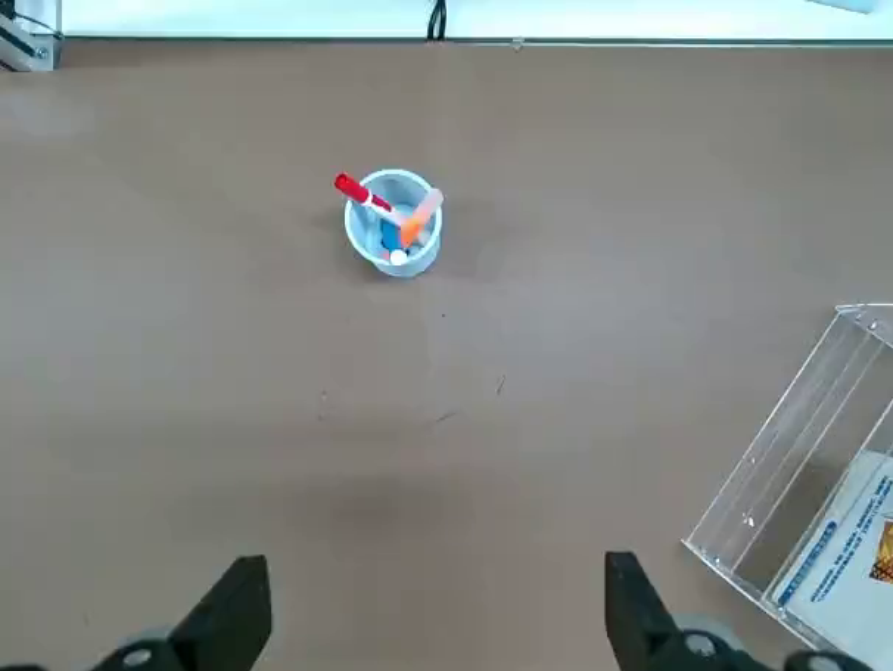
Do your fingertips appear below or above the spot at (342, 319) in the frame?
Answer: below
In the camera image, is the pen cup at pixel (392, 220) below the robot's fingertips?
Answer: no
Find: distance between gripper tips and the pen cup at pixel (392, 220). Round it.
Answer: 45 cm
